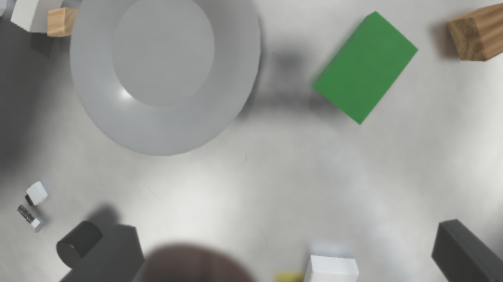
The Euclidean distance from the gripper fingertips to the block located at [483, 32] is 0.178 m.
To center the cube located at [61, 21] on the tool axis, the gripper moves 0.173 m left and 0.101 m up.
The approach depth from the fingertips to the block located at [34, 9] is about 0.094 m.
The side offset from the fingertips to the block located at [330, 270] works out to 0.035 m right.
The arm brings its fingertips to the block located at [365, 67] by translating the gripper 0.049 m right, 0.058 m up and 0.100 m forward.
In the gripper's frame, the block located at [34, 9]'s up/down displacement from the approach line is 0.113 m up.
